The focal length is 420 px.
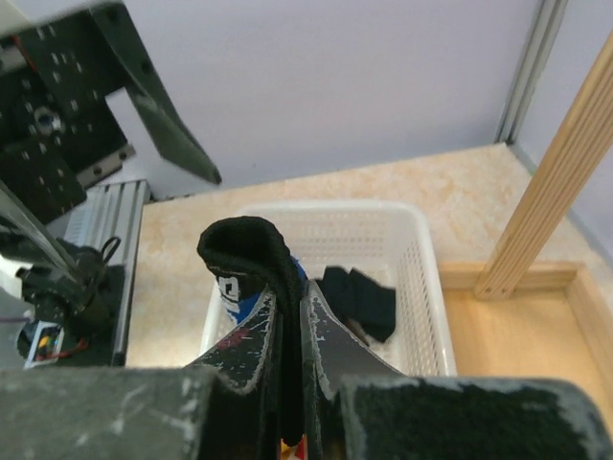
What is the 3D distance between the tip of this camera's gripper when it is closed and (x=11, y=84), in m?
0.21

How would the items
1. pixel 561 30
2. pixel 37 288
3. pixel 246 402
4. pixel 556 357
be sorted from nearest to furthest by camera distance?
pixel 246 402
pixel 37 288
pixel 556 357
pixel 561 30

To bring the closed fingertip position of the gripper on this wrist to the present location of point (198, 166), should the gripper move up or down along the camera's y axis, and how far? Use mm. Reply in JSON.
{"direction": "up", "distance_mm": 60}

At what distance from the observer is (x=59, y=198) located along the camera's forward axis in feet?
0.84

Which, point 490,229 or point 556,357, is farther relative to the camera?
point 490,229

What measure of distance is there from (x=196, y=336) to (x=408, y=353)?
0.936 feet

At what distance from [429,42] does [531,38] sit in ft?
0.59

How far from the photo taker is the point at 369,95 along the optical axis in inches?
29.29

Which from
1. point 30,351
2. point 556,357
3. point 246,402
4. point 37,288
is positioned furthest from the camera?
point 30,351

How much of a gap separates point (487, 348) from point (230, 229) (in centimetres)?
49.7

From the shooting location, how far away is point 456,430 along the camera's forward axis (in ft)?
0.10

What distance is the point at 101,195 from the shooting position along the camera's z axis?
0.78 meters

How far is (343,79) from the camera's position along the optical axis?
0.71 m

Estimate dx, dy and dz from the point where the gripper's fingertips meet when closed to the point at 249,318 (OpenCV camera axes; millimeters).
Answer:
(-11, 1, -44)

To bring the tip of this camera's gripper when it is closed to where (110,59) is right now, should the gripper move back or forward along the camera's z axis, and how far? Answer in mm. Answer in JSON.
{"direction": "forward", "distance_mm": 100}

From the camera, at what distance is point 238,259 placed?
126 mm

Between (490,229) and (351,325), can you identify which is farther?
(490,229)

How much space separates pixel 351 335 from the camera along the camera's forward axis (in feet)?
0.31

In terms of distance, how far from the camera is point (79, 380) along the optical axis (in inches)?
1.29

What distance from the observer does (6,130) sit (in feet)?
0.76

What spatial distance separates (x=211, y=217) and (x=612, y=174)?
0.64 metres

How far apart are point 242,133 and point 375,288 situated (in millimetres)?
390

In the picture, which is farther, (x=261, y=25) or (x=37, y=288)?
(x=261, y=25)

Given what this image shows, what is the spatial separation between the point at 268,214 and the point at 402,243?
19.2cm

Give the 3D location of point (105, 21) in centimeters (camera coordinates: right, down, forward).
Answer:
(-11.5, -11.9, 23.6)

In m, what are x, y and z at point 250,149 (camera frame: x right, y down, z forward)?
(-0.106, -0.153, 0.786)

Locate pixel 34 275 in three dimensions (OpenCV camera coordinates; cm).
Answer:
(-31.0, 5.2, 46.8)
